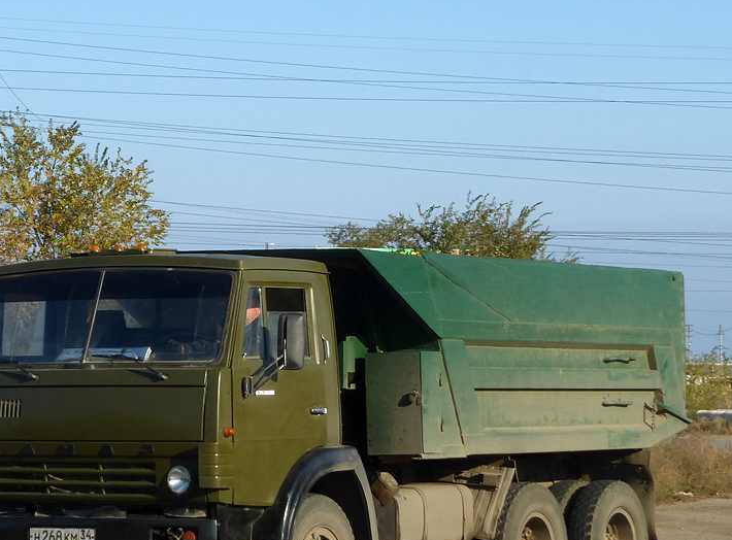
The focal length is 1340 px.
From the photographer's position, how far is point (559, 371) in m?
11.6

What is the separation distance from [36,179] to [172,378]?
15038 millimetres

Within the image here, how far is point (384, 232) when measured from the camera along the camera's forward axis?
118 feet

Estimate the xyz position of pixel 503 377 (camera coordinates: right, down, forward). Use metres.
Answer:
(1.12, 0.88, 10.98)

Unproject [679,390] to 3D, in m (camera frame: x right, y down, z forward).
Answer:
(3.06, 1.18, 13.25)

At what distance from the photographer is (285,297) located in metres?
9.43

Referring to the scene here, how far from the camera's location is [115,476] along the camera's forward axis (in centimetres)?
870

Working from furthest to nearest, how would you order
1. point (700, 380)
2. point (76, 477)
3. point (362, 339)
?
point (700, 380) → point (362, 339) → point (76, 477)

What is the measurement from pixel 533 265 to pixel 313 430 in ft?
9.61

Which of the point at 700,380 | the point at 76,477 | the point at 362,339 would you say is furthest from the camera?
the point at 700,380

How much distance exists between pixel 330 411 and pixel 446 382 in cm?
111

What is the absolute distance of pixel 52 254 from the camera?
22.3 m

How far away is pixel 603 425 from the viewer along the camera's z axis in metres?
12.2

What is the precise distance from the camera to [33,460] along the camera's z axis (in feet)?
29.1

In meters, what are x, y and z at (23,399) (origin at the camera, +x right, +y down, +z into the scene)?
(-2.30, 0.87, 8.88)

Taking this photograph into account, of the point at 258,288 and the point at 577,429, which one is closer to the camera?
the point at 258,288

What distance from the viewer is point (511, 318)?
436 inches

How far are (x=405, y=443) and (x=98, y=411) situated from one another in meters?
2.44

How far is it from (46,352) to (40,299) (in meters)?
0.44

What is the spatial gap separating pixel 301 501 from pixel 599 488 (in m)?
4.07

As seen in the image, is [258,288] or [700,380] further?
[700,380]

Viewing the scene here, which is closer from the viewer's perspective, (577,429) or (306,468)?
(306,468)

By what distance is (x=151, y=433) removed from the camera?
857 cm
